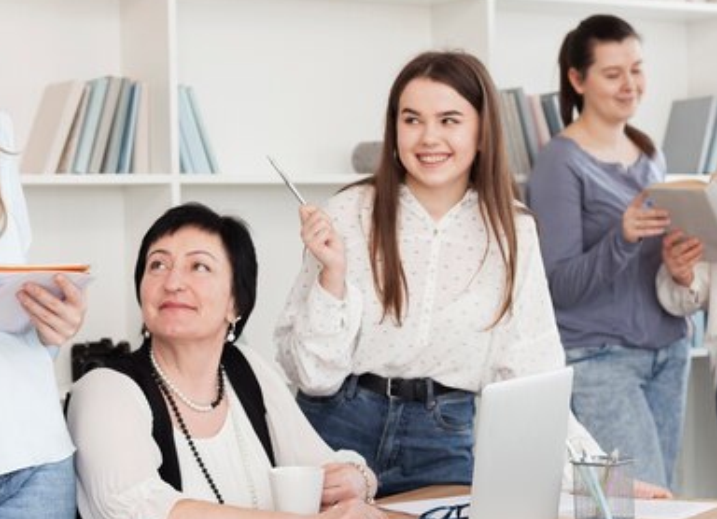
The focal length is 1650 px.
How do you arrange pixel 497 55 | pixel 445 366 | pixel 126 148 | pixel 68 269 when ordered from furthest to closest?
pixel 497 55, pixel 126 148, pixel 445 366, pixel 68 269

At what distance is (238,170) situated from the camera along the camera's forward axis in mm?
4063

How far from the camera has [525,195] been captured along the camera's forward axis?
4049mm

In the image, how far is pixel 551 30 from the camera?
461cm

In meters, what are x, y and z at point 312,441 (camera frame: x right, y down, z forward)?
(-0.07, 0.30, 2.70)

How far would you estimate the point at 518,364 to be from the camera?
9.58 feet

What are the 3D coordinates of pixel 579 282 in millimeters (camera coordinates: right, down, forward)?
(511, 54, 3807)

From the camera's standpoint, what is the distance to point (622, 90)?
3.95 meters

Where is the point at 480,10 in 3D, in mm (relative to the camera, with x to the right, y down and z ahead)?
(311, -634, 4181)

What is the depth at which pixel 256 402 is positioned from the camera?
8.72 feet

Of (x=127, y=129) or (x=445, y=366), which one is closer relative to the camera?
(x=445, y=366)

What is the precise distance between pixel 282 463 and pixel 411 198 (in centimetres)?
63

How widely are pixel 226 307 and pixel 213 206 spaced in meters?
1.43

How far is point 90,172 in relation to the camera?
3656mm

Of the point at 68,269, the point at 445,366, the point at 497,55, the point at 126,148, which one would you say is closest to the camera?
the point at 68,269

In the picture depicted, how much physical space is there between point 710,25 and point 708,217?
4.21 feet

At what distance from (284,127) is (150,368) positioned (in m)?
1.71

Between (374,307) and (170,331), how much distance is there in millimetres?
515

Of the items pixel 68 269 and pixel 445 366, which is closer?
pixel 68 269

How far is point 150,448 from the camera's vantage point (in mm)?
2371

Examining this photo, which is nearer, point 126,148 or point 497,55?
point 126,148

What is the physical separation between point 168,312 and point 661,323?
5.70 ft

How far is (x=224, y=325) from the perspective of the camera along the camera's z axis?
2656mm
